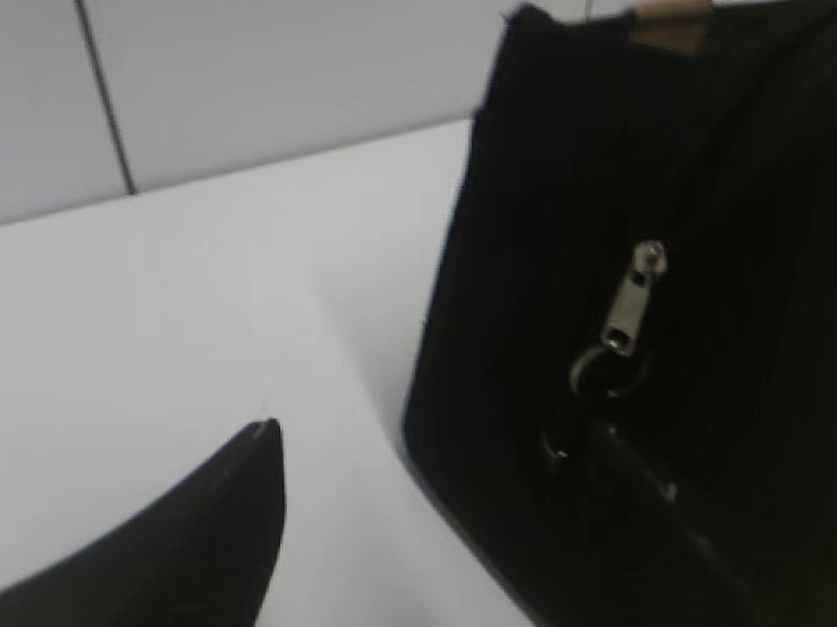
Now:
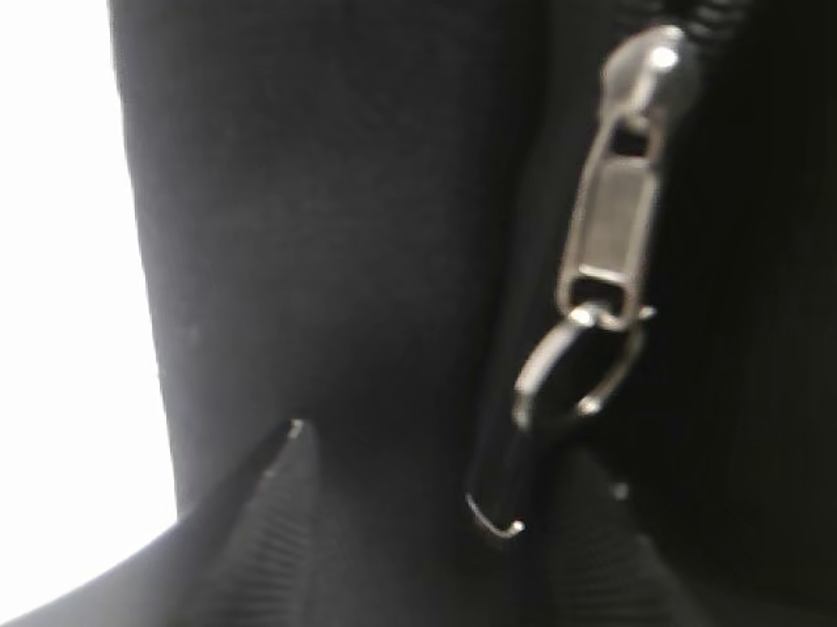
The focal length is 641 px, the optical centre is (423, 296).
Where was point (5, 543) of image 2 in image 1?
[306, 413]
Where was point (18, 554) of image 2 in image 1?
[311, 420]
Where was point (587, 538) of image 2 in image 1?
on the gripper
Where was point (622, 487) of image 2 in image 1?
on the gripper
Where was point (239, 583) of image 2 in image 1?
on the gripper
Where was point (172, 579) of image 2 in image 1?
on the gripper
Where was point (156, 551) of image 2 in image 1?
on the gripper
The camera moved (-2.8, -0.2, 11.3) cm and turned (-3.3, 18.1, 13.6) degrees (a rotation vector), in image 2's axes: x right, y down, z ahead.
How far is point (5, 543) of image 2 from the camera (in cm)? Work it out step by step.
Match in image 1: (306, 413)
Lens distortion: small
With the camera's turn undone = (306, 413) rotated by (3.3, -18.1, -13.6) degrees = (112, 438)
Disparity in x = 112 - 5 = 107 px
Pixels from centre = 112 - 423 = -311 px
Depth = (focal length * move right - pixels from centre * move ahead) / disparity = (641 * (-2.8) - (-311) * 11.3) / 107 = (-1794.8 - (-3514.3)) / 107 = 1719.5 / 107 = 16.1 cm
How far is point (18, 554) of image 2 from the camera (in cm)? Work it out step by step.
Match in image 1: (311, 420)
Lens distortion: small
With the camera's turn undone = (311, 420) rotated by (3.3, -18.1, -13.6) degrees = (120, 444)
Disparity in y = 444 - 554 = -110 px
Pixels from centre = 444 - 296 = 148 px
Depth = (focal length * move down - pixels from centre * move ahead) / disparity = (641 * (-0.2) - 148 * 11.3) / (-110) = (-128.2 - 1672.4) / (-110) = -1800.6 / (-110) = 16.4 cm
